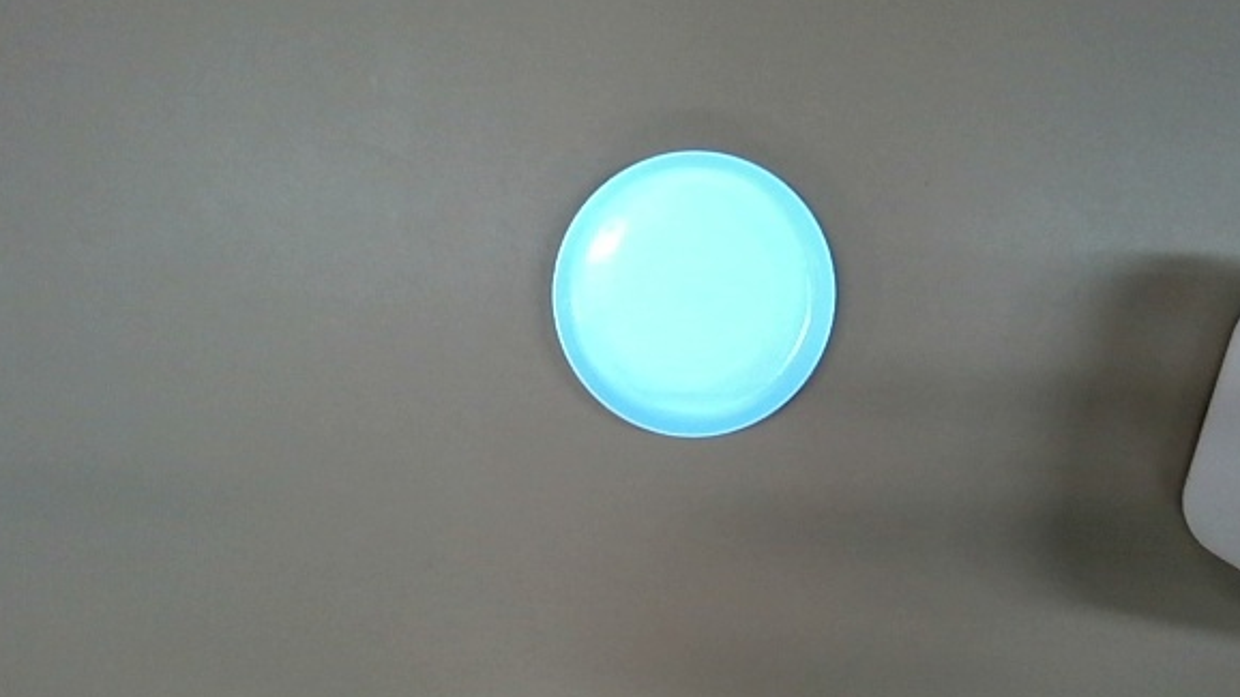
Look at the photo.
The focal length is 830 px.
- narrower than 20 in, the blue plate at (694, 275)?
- yes
